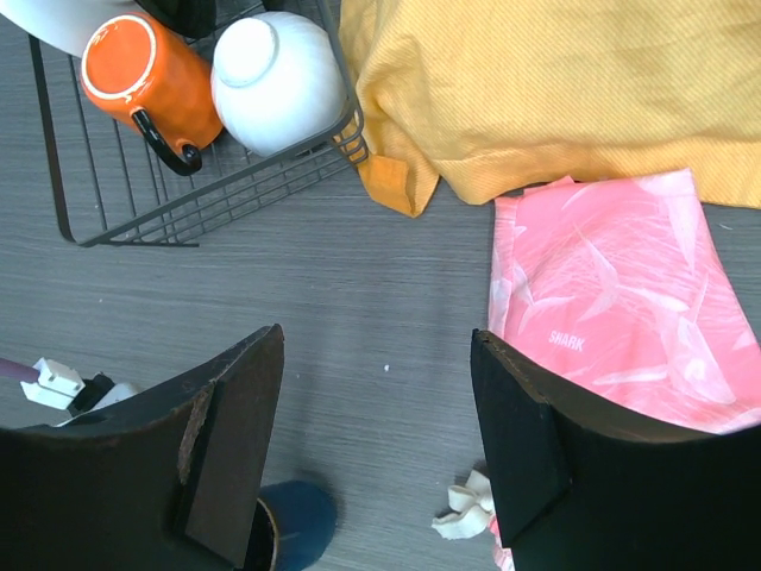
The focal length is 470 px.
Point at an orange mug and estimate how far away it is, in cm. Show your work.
Position in the image: (144, 77)
Edges: (127, 124), (191, 48)
Span in the image = √((191 - 127)² + (124 - 48)²) = 99 px
Real span ≈ 8.0 cm
Distance = focal length × real span / span in the image = 470 × 8.0 / 99 = 38.0 cm
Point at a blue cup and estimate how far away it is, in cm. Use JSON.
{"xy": [297, 516], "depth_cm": 33.3}
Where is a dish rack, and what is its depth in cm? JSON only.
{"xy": [117, 196], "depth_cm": 48.5}
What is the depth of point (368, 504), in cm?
37.5
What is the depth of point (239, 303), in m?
0.428
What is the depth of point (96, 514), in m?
0.058
